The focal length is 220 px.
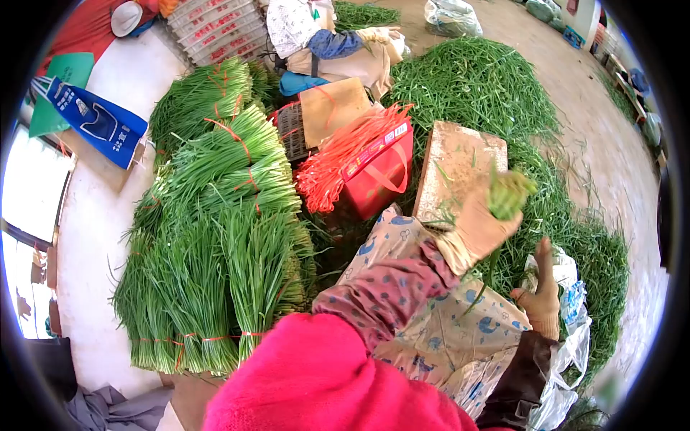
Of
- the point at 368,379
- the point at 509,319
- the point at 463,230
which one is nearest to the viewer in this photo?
the point at 368,379

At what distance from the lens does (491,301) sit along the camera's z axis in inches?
18.92

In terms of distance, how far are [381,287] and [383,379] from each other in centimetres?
12.4

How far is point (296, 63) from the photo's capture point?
874 millimetres

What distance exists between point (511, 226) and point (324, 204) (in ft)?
1.582

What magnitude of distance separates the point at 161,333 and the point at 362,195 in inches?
33.07

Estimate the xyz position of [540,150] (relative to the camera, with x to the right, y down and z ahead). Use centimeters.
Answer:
(120.9, -40.7, 84.8)

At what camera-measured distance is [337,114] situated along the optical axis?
2.779 ft

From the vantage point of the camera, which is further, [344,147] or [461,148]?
[461,148]

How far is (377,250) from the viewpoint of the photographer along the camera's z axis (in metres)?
0.477

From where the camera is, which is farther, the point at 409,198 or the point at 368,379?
the point at 409,198

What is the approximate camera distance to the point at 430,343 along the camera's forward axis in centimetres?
44.5

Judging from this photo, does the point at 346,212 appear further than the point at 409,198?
Yes

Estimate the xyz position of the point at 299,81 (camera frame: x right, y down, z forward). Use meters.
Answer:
(-0.206, -0.713, 0.977)

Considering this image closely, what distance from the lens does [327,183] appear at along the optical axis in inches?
24.09

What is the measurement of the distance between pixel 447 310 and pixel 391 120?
0.589 meters

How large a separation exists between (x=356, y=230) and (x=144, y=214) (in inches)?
38.12

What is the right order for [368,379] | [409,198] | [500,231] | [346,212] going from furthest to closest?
[346,212]
[409,198]
[500,231]
[368,379]

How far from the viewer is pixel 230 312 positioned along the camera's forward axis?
0.542 meters

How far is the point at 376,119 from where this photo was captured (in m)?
0.633

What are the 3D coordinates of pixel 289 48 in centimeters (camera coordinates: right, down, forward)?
(-23.1, -79.9, 79.0)

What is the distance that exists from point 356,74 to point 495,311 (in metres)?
1.147

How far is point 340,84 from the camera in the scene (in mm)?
896
